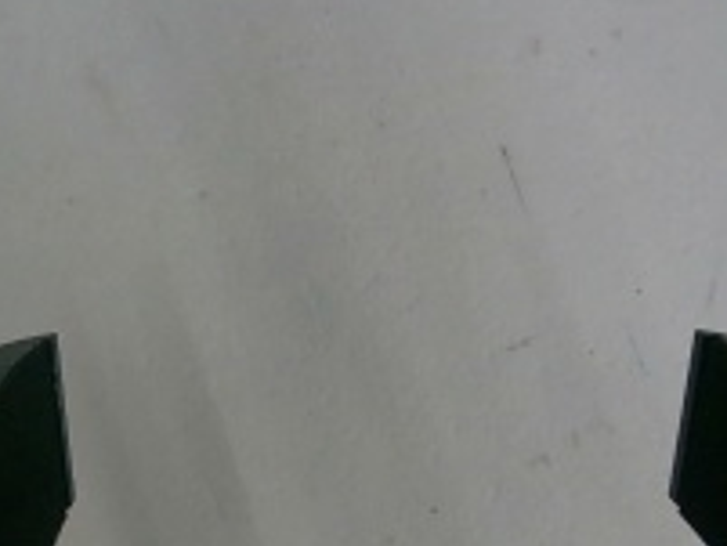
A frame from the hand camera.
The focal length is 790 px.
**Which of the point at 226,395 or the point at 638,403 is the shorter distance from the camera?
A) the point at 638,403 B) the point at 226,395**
B

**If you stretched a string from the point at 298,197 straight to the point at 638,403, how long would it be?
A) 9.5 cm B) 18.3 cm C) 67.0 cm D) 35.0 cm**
A

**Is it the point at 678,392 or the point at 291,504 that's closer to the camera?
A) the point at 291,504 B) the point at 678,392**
A

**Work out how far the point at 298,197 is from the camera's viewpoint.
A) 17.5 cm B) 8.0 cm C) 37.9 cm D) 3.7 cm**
A

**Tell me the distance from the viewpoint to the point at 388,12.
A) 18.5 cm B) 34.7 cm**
A

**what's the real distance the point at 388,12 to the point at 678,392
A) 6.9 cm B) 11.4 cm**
B

